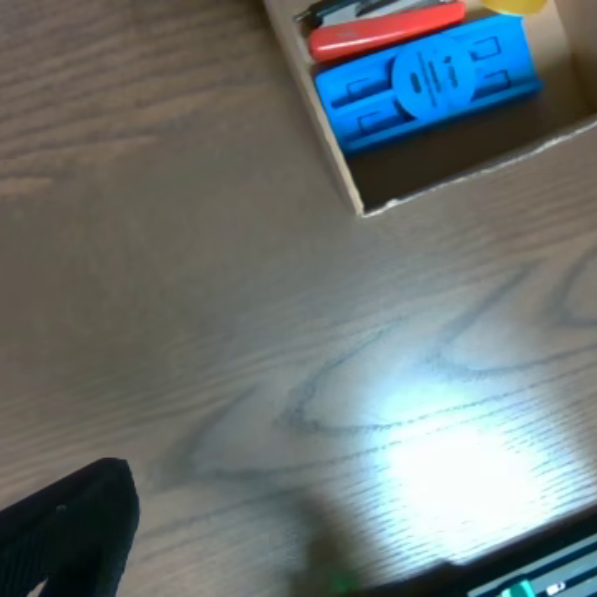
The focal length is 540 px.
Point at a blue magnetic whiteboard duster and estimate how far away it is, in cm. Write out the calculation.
Location: (453, 73)
Endpoints: (415, 41), (442, 122)
Apparent span = sqrt((442 - 415)^2 + (122 - 41)^2) = 85 px
Actual span ≈ 5.2 cm
Distance from the camera = focal length * actual span / apparent span = 540 * 5.2 / 85 = 33.0 cm
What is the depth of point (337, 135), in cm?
34.7
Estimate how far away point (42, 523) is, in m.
0.07
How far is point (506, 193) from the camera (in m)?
0.38
